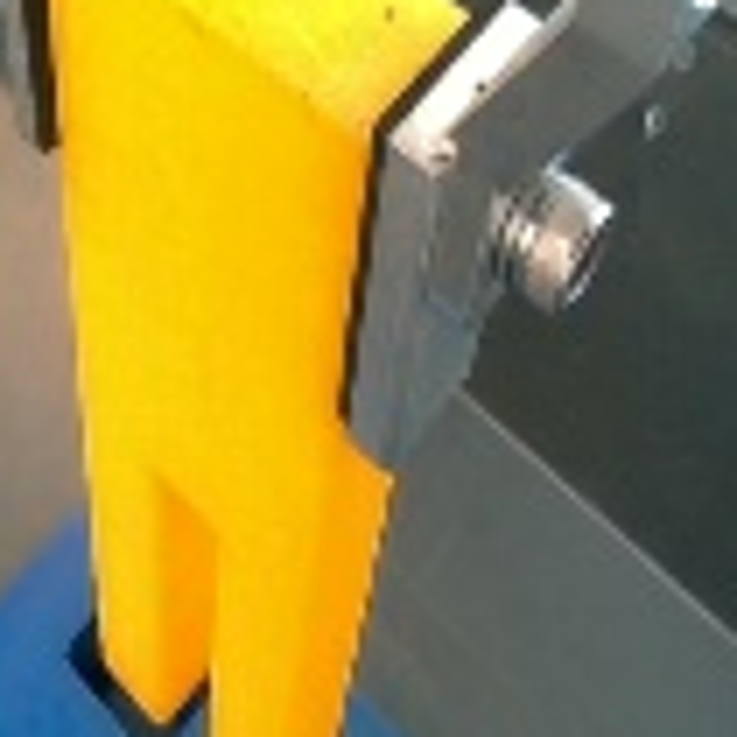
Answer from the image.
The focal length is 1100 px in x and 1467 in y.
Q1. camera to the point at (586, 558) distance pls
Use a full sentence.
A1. Looking through the camera, the point at (586, 558) is about 44.8 cm away.

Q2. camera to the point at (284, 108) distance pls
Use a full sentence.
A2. Looking through the camera, the point at (284, 108) is about 11.9 cm away.

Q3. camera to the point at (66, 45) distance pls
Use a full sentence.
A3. Looking through the camera, the point at (66, 45) is about 13.9 cm away.

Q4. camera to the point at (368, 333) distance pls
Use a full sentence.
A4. Looking through the camera, the point at (368, 333) is about 12.5 cm away.

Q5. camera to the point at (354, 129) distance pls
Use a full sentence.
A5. Looking through the camera, the point at (354, 129) is about 11.4 cm away.

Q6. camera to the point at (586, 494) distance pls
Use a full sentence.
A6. Looking through the camera, the point at (586, 494) is about 45.9 cm away.

